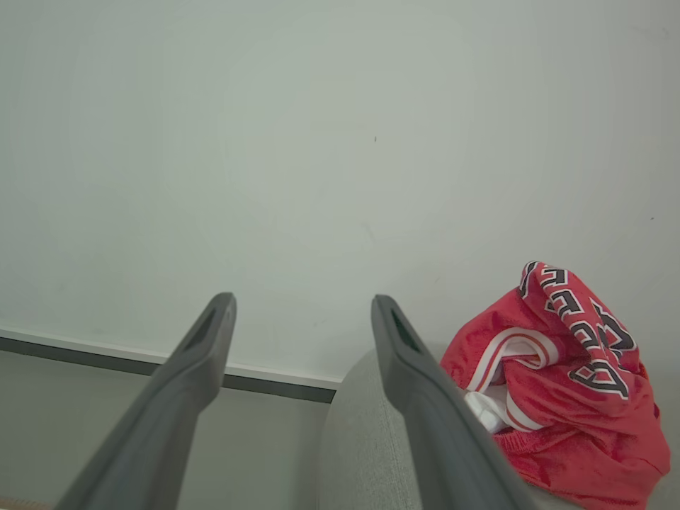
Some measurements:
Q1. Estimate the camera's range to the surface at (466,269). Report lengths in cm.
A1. 71.7

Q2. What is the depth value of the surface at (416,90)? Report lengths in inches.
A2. 24.0

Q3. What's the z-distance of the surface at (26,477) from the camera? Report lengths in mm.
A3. 489

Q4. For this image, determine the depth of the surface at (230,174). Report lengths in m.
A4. 0.641

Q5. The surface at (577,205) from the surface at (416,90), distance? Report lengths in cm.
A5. 37.0

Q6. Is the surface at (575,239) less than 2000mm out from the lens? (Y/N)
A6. Y

